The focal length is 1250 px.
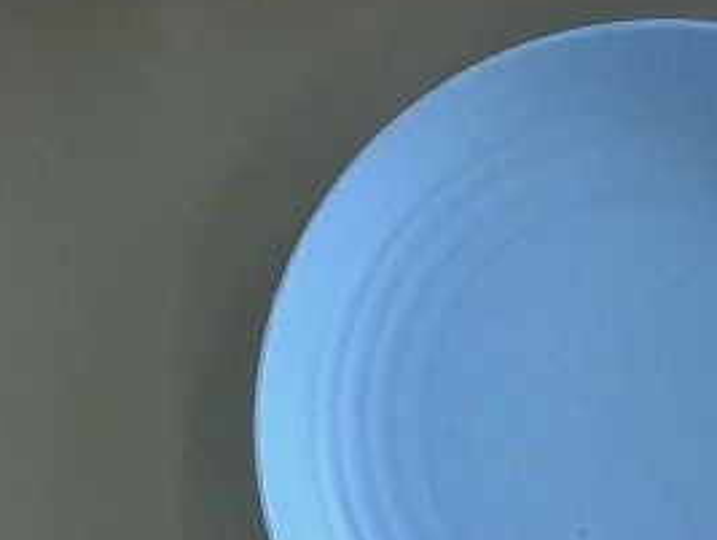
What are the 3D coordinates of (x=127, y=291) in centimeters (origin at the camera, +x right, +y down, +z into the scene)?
(-7.0, 0.7, 38.1)

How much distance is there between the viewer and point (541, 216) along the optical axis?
0.37m

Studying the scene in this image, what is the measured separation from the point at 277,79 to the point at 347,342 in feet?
0.28

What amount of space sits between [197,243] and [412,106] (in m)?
0.08

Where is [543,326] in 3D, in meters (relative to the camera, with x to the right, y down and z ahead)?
(0.055, 0.017, 0.369)

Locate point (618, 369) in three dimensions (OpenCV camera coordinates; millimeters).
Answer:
(77, 29, 367)

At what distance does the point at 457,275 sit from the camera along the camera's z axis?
36.9cm

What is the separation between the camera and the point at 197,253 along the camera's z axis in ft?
1.25

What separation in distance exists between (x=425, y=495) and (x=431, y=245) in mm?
73

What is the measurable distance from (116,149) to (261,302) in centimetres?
6.5

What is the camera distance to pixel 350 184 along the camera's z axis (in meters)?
0.35

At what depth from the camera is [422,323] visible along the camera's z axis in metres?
0.37

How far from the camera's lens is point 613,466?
0.37 metres

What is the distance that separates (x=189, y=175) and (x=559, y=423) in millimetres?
134

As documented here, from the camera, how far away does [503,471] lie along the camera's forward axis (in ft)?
1.21

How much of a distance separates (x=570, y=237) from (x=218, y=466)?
12.6 centimetres

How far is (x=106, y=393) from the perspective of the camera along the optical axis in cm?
38.0

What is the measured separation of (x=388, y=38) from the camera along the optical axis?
37.9cm
